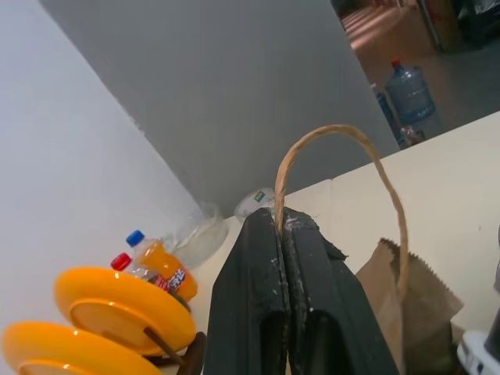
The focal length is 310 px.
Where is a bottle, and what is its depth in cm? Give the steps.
Location: (150, 254)
Edges: (129, 236), (197, 290)
Apparent size = √((197 - 129)² + (290 - 236)²) = 87 px
Actual size ≈ 15.9 cm
Distance from the camera = focal length × actual size / apparent size = 310 × 15.9 / 87 = 56.7 cm
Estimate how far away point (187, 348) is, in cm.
41.5
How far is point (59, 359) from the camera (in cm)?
28.3
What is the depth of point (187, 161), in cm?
82.5
